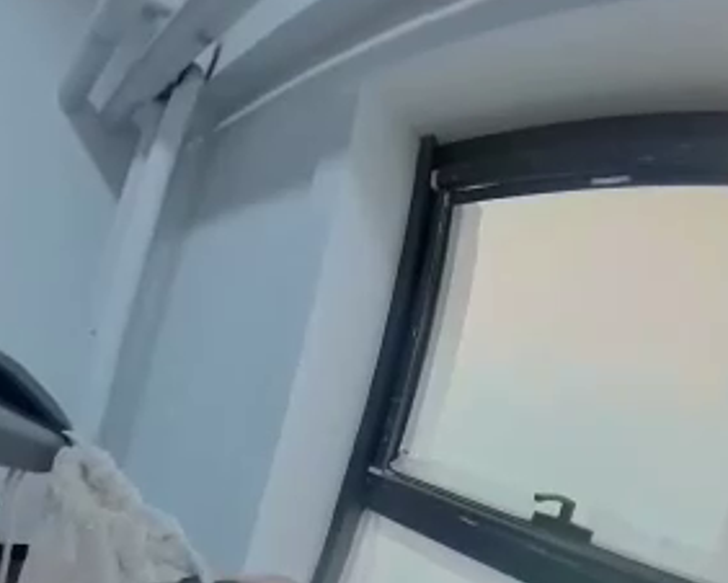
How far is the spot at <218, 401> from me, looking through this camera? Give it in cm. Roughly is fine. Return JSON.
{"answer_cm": 86}
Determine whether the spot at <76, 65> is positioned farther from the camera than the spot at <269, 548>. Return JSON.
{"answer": true}
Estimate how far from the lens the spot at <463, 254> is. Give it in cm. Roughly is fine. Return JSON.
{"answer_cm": 101}
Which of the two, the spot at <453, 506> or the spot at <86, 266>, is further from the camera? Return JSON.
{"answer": "spot at <86, 266>"}
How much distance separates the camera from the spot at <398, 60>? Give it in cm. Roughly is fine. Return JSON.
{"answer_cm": 86}
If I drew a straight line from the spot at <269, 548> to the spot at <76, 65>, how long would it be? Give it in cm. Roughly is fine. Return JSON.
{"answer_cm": 161}
